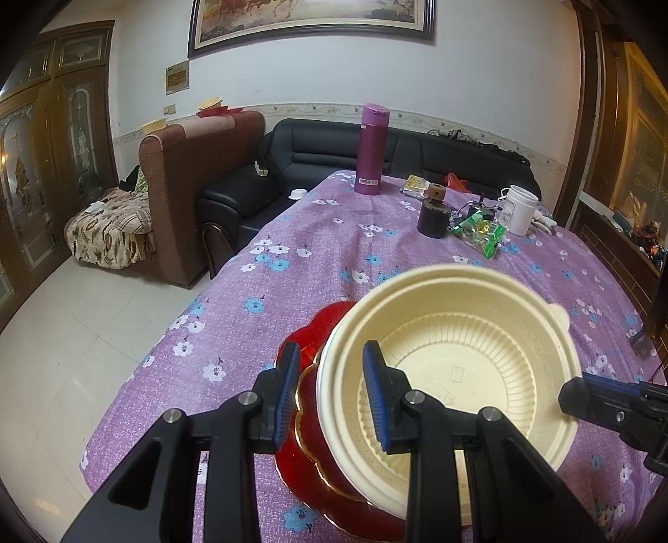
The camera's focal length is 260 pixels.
(1) Give me the range from the camera to the surface at (x=276, y=137). Report lengths in centimetres.
Solution: 146
(2) Which has the larger distance to the camera, the surface at (x=527, y=250) or the surface at (x=402, y=118)?
Solution: surface at (x=402, y=118)
(3) distance camera the surface at (x=369, y=346)
Report lengths in centimetres.
Solution: 11
(4) Estimate the camera's range to the surface at (x=241, y=104). Report lengths in centimetres.
Solution: 156
